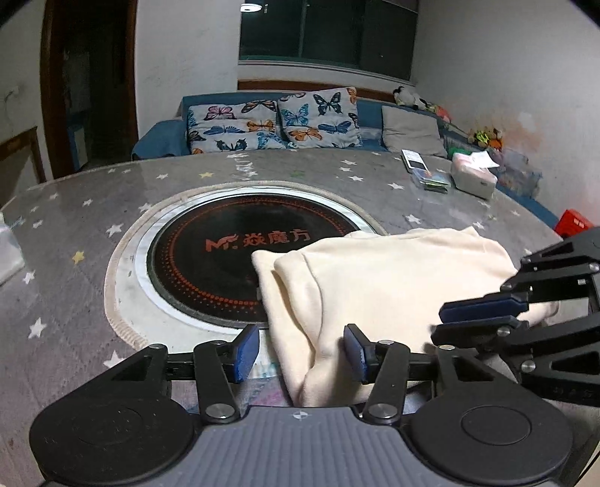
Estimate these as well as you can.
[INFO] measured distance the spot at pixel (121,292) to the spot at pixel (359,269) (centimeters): 21.3
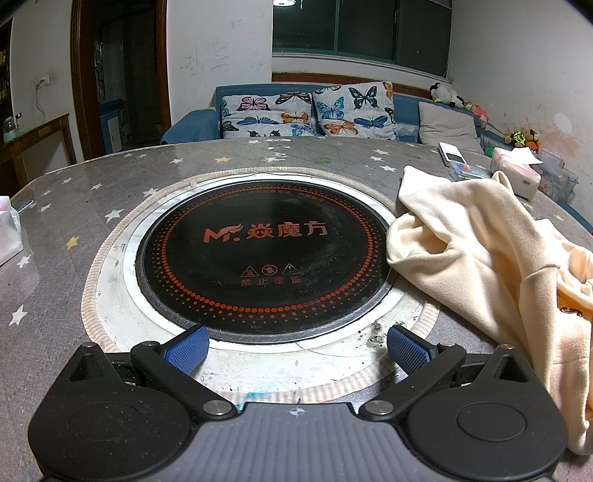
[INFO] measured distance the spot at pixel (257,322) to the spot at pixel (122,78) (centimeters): 418.3
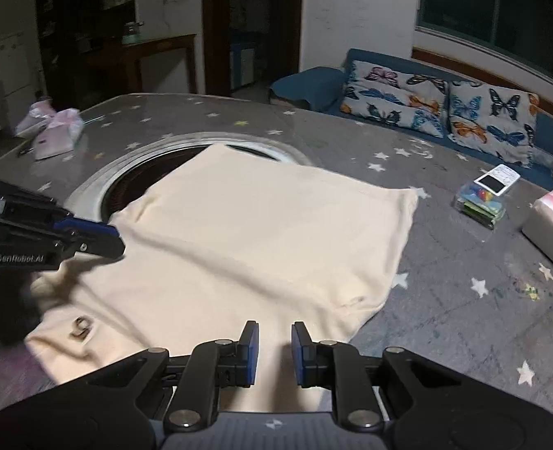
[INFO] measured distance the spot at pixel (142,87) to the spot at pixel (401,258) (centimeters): 317.1
